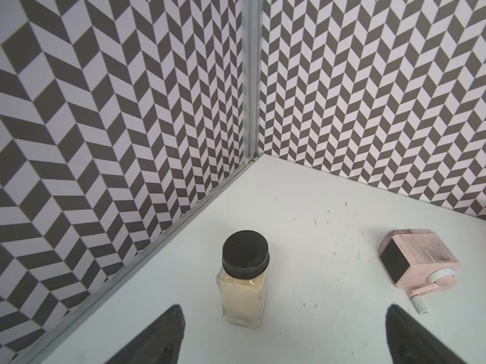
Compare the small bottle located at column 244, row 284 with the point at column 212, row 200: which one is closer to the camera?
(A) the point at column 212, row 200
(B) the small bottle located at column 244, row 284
B
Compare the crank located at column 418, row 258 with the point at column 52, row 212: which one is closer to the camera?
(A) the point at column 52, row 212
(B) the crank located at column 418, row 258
B
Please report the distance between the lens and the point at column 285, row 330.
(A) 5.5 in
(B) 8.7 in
B
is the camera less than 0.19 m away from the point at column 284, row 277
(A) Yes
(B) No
B
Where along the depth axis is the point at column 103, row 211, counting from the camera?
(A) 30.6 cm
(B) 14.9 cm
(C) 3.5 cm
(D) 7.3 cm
A
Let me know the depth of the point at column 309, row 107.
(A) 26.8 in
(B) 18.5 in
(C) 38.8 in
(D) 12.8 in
B
